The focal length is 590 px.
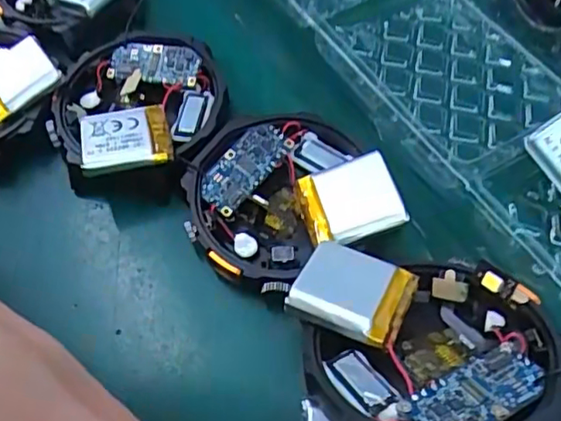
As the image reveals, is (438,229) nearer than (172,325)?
Yes

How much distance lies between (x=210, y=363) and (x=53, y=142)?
0.082 m

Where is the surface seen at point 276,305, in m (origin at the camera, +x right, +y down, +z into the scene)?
(-0.001, 0.023, 0.142)

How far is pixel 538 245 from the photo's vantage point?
0.144 metres

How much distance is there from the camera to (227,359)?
7.17 inches

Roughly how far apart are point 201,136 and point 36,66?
0.186ft

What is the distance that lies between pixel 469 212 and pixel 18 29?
0.146m

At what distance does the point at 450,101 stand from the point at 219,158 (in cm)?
6.8

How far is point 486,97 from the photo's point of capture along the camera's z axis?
0.558 feet

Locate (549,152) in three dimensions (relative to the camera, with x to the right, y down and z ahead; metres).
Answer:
(0.060, -0.013, 0.135)

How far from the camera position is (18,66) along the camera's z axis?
0.176 meters

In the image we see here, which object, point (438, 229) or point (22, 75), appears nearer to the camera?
point (438, 229)

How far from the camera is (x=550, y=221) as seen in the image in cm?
14.8

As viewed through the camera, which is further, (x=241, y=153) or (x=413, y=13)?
(x=413, y=13)

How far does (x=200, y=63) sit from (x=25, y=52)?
0.177ft

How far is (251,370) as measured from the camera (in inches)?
7.23

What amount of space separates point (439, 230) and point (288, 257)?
0.128 ft

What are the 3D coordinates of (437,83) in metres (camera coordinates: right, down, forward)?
(0.045, -0.037, 0.172)

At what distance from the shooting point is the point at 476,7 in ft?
0.623

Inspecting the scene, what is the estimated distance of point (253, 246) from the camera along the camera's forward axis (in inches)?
5.74

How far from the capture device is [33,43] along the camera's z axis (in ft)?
0.560
